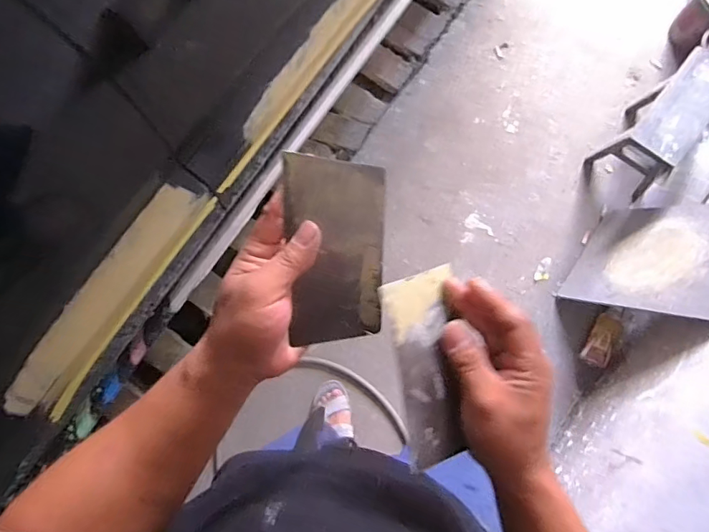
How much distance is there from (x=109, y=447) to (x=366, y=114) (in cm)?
136.6

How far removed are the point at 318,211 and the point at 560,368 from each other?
1.237m

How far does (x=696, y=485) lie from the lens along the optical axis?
2.484 feet

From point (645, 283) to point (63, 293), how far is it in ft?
4.043

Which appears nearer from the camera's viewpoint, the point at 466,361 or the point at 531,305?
the point at 466,361

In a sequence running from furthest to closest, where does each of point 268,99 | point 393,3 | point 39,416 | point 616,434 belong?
point 393,3 > point 616,434 > point 268,99 > point 39,416

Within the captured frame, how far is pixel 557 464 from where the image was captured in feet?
3.893

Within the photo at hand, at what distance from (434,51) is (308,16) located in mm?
773

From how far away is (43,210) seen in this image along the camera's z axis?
659mm

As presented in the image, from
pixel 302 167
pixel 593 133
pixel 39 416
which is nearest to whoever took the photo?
pixel 302 167

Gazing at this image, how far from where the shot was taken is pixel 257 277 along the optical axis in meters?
0.294

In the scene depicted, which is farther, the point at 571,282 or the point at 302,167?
the point at 571,282

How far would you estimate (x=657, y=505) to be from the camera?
0.811m

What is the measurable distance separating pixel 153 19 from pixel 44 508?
26.30 inches

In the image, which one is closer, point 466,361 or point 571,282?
point 466,361

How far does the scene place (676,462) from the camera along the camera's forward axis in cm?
82.4

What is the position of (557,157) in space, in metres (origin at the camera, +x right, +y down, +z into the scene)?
(0.623, -0.333, 1.418)

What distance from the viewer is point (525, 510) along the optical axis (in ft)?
1.055

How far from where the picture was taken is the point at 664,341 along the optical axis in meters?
1.081

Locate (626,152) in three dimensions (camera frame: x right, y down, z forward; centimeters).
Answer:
(76.9, -32.0, 130.2)

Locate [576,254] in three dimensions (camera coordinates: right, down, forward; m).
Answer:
(0.644, -0.032, 1.343)

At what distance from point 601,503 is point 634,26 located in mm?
1496

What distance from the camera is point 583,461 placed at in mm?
1092
